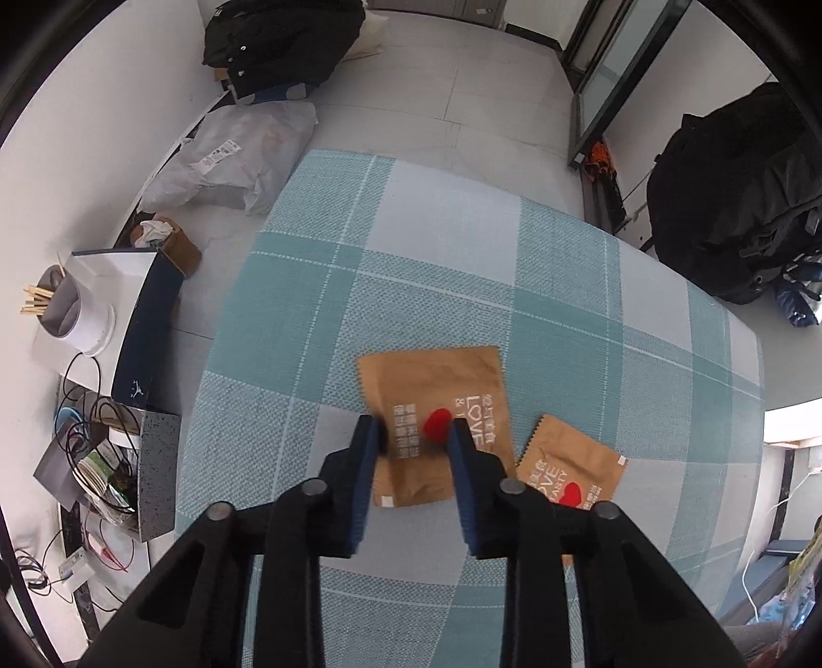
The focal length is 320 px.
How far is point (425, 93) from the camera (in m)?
0.79
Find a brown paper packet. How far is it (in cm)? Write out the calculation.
Pixel: (426, 380)
Edges: (427, 349), (446, 499)
Apparent size = sqrt((446 - 427)^2 + (499 - 349)^2) = 151 px
Actual size ≈ 6.3 cm
Depth = focal length * actual size / apparent size = 320 * 6.3 / 151 = 13.4 cm
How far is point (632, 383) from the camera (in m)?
0.14
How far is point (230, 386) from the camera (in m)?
0.12
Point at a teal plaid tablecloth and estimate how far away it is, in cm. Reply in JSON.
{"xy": [411, 256], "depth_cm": 14.5}
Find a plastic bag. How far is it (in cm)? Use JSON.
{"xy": [241, 153], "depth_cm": 50.5}
